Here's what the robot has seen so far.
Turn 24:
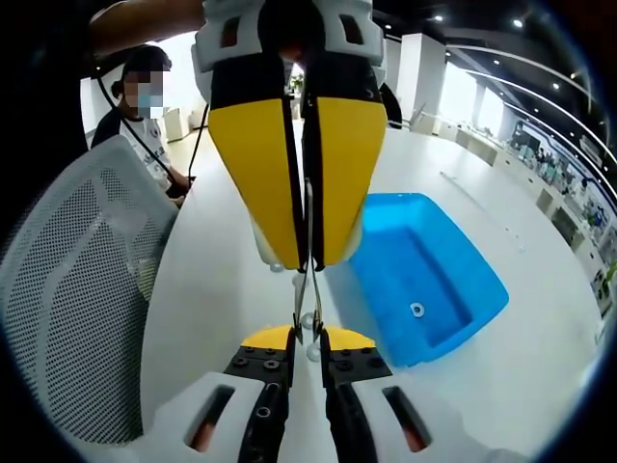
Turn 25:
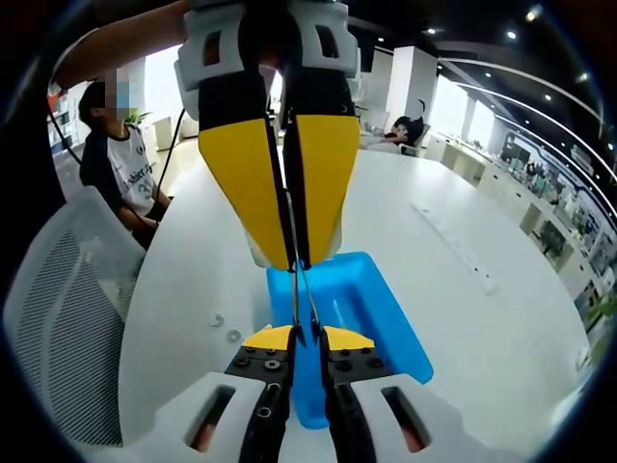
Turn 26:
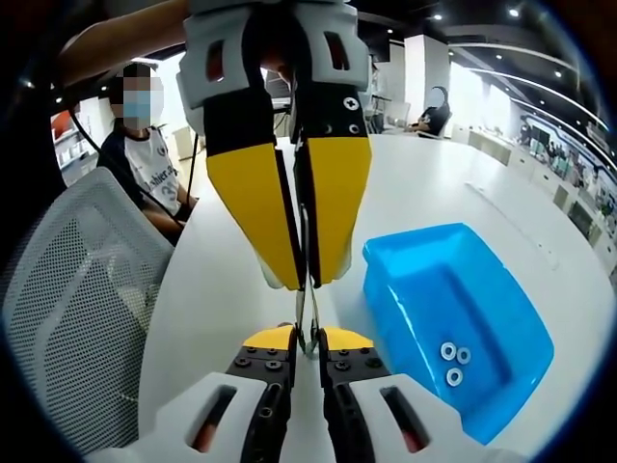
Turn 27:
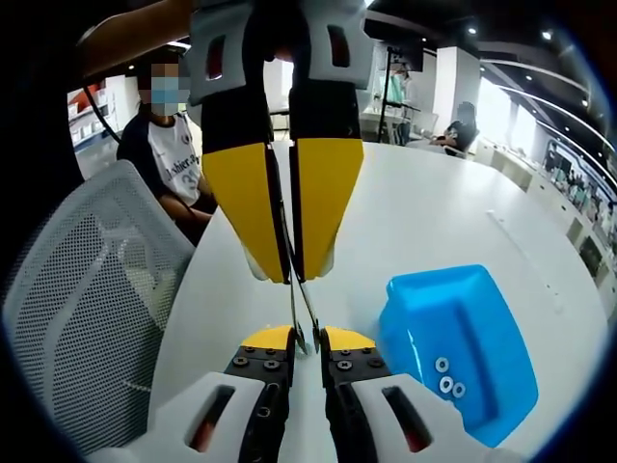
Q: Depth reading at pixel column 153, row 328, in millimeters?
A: 158 millimetres.
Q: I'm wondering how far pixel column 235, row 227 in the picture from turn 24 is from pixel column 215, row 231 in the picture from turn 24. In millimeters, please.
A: They're about 26 millimetres apart.
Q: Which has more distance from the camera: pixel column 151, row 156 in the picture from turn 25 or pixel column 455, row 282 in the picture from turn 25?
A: pixel column 151, row 156 in the picture from turn 25
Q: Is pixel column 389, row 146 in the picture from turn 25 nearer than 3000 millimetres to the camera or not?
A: Yes
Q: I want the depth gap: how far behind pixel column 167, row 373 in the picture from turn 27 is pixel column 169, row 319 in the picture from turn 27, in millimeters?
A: Around 43 millimetres, I think.
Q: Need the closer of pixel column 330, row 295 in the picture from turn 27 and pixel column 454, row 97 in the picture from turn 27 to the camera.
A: pixel column 330, row 295 in the picture from turn 27
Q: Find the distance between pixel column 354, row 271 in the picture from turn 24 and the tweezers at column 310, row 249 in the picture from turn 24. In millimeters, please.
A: Best guess: 144 millimetres.
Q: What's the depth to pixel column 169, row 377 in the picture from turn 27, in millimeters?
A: 113 millimetres or so.
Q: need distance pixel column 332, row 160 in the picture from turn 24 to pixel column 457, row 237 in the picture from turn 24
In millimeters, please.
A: About 199 millimetres, straight-line.
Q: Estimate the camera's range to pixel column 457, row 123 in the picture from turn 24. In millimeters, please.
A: About 2225 millimetres from the camera.
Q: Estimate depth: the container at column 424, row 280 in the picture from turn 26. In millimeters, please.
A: About 174 millimetres from the camera.
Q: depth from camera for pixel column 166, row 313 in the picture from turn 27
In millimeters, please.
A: 181 millimetres, roughly.
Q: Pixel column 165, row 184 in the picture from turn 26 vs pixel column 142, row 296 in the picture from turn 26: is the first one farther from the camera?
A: Yes
